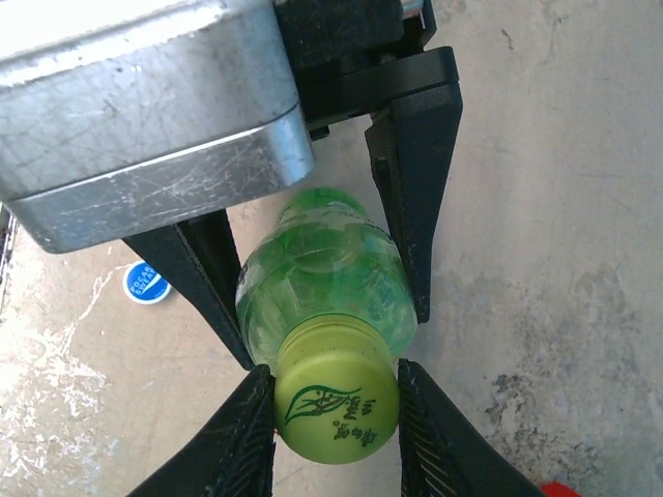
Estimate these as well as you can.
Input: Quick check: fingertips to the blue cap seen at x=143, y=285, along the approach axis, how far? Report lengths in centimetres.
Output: 14.6
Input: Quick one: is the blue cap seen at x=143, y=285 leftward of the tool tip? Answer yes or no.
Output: yes
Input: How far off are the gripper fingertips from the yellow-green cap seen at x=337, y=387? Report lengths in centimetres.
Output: 0.7
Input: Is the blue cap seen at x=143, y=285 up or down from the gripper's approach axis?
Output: down
